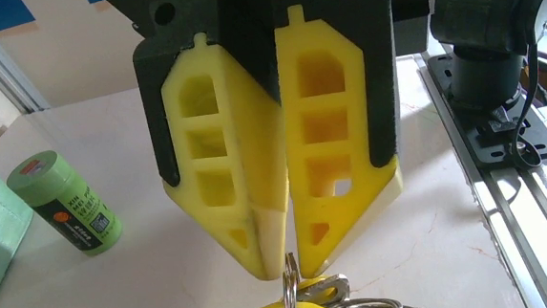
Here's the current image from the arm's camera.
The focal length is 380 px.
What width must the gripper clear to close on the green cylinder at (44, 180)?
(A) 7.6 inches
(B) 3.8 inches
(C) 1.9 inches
C
